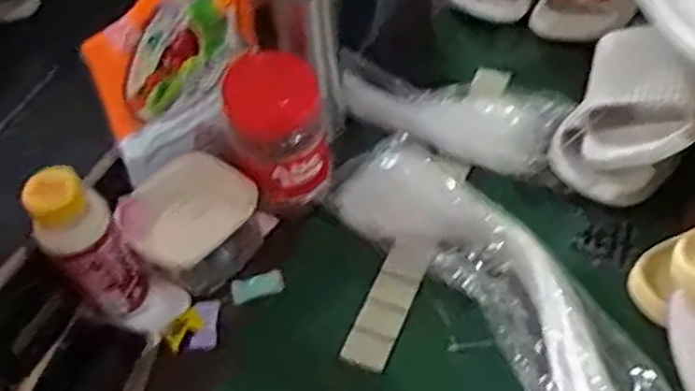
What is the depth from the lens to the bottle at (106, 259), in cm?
56.1
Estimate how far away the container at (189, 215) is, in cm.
65.3
